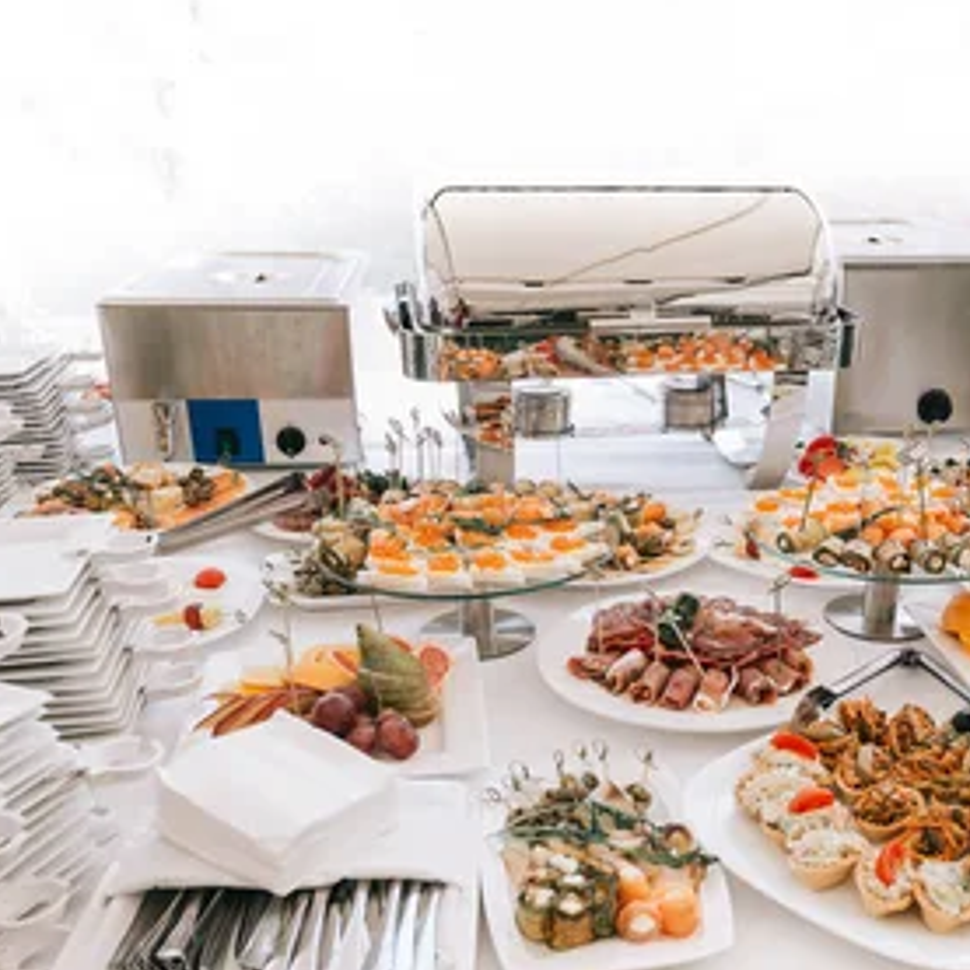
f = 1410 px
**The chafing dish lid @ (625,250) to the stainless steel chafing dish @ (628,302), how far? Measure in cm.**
Taking depth into account, the chafing dish lid @ (625,250) and the stainless steel chafing dish @ (628,302) are 7 cm apart.

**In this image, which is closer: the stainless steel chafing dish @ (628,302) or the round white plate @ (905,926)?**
In this photo, of the stainless steel chafing dish @ (628,302) and the round white plate @ (905,926), the one closer to the camera is the round white plate.

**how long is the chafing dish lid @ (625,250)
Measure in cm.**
The object referred to as the chafing dish lid @ (625,250) is roughly 52 cm long.

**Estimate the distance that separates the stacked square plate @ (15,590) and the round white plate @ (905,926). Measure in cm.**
The 3D distance between the stacked square plate @ (15,590) and the round white plate @ (905,926) comes to 80 cm.

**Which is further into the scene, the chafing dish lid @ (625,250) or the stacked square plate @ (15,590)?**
In this photo, of the chafing dish lid @ (625,250) and the stacked square plate @ (15,590), the more distant one is the chafing dish lid.

